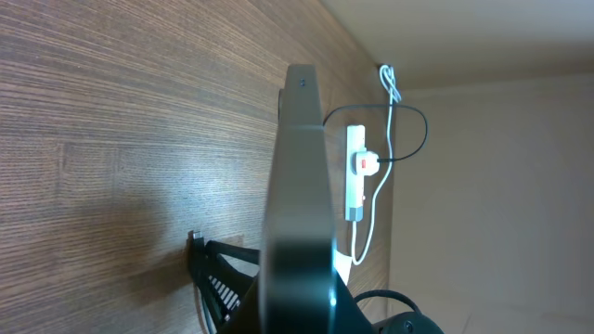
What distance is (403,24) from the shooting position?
1.934 ft

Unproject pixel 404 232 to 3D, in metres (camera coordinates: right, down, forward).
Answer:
(0.342, 0.209, 0.966)

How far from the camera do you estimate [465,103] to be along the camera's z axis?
0.89m

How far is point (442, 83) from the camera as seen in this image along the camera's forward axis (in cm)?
89.3

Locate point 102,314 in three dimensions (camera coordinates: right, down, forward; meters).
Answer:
(-0.145, 0.109, 0.222)

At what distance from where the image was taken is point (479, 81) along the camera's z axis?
85.3 centimetres

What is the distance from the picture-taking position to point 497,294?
84.0 cm

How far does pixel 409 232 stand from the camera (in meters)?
0.96

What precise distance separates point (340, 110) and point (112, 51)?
0.44 m

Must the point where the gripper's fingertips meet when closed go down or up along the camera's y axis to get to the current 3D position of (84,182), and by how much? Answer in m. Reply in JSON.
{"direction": "up", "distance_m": 0.023}

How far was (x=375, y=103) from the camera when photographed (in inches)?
31.44

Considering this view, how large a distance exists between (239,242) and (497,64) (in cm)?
77.6

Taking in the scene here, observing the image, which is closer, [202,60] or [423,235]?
[202,60]

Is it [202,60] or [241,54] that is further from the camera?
[241,54]

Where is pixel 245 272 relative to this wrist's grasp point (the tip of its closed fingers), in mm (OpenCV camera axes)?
(-62, 93, 268)

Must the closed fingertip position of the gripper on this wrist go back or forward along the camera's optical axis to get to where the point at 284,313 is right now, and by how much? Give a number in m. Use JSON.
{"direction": "back", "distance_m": 0.037}

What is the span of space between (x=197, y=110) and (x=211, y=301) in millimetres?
179

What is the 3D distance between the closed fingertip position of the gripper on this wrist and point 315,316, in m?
0.04

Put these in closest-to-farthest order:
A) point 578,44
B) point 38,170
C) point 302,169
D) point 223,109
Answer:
point 302,169
point 38,170
point 223,109
point 578,44

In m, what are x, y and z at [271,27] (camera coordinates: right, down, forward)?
(-0.035, -0.184, 0.394)

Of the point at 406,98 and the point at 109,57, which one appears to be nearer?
the point at 109,57

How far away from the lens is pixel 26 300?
184 millimetres

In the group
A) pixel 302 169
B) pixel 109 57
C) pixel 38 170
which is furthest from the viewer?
pixel 109 57

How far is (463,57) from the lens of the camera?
0.73m

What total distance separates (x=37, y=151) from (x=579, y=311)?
1107 mm

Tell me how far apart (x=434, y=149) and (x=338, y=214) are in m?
0.49

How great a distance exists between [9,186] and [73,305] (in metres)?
0.09
